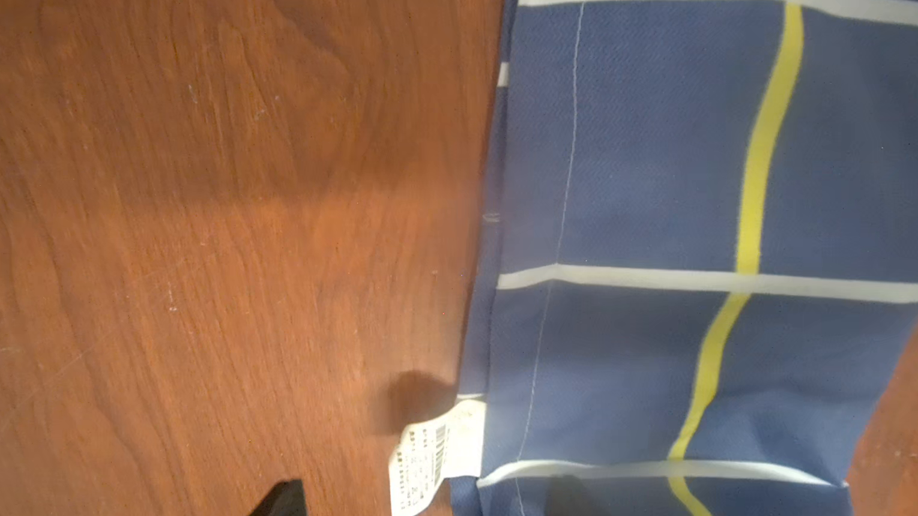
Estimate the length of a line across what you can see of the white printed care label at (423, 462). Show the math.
Actual size ≈ 5.6 cm
Edges: (390, 483), (484, 425)
Size in the image = √((484 − 390)² + (483 − 425)²) = 110 px
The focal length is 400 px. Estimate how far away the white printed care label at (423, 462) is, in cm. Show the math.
Depth = focal length × actual size / size in the image = 400 × 5.6 / 110 = 20.4 cm
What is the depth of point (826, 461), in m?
0.216
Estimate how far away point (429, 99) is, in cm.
16.8
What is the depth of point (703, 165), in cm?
17.1
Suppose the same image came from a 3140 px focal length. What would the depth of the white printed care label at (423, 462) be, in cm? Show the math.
Depth = focal length × actual size / size in the image = 3140 × 5.6 / 110 = 159.9 cm
